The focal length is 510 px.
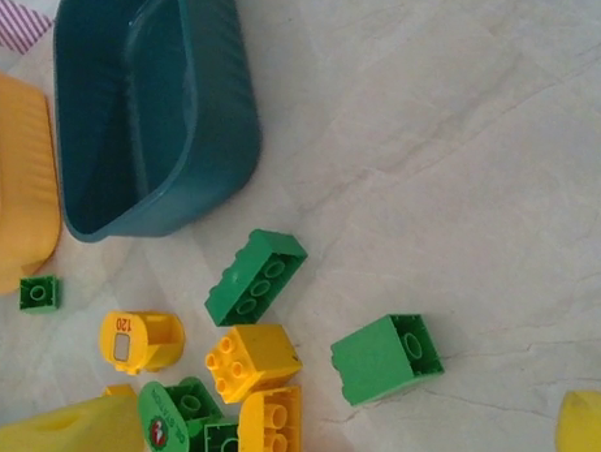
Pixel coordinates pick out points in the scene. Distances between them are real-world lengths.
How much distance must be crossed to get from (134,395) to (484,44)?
0.350 m

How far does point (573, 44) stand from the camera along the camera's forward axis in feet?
0.741

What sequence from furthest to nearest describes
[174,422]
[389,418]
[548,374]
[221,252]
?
[221,252] → [174,422] → [389,418] → [548,374]

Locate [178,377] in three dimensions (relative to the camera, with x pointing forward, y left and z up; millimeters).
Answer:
(380, 88, -110)

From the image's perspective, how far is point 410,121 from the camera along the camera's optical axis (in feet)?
0.913

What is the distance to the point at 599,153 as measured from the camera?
0.697ft

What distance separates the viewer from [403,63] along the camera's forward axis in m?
0.287

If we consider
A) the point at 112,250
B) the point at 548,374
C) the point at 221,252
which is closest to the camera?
the point at 548,374

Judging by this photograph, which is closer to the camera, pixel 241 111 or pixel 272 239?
pixel 272 239

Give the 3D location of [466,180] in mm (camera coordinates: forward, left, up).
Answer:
(252, -84, 23)

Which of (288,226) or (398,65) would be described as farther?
(288,226)

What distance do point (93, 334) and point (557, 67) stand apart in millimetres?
422

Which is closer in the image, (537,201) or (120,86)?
(537,201)

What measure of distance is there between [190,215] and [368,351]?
17.2cm

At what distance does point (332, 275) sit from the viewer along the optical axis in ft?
0.984

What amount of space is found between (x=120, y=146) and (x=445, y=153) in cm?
29.6

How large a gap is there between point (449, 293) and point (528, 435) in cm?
7.2

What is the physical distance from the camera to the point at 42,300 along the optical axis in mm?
508

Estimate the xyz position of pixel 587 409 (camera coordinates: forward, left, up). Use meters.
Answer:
(0.079, -0.046, -0.030)

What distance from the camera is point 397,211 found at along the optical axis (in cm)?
27.6

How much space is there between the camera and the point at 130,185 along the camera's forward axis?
1.437 ft

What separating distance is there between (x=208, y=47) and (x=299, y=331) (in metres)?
0.186

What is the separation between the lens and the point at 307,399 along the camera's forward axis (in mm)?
299
